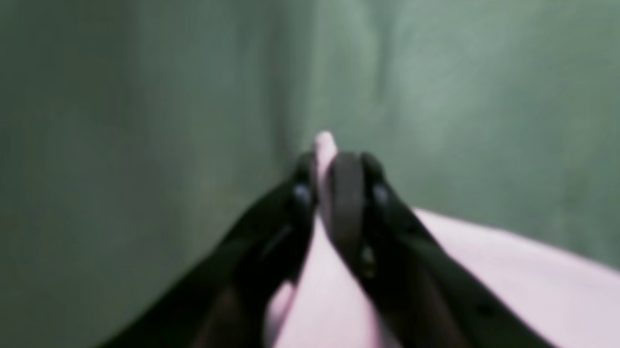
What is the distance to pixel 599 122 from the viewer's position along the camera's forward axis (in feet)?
0.447

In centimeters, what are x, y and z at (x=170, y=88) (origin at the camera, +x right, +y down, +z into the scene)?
(-5.0, -3.1, 13.2)

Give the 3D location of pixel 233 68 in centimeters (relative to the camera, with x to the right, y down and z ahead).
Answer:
(-2.8, -3.9, 13.5)

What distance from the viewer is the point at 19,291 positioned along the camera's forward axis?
0.386 feet

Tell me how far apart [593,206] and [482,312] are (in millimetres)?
107

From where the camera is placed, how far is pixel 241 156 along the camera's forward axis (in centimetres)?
12.9

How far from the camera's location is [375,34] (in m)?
0.141

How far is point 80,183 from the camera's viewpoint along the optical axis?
0.409 feet

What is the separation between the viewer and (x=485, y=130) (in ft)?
0.440

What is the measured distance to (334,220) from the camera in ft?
0.324

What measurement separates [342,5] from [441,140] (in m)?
0.066

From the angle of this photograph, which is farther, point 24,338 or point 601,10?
point 601,10

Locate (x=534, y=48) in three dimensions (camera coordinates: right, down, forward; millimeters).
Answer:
(93, -52, 142)

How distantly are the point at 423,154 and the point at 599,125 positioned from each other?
76 millimetres

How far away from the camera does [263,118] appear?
0.432 ft

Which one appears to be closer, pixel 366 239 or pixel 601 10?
pixel 366 239

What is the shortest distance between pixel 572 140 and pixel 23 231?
20.5 centimetres

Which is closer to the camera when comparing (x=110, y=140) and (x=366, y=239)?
(x=366, y=239)

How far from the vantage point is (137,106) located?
5.13 inches

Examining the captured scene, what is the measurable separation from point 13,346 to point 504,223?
174 mm

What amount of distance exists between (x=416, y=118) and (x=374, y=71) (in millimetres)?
25
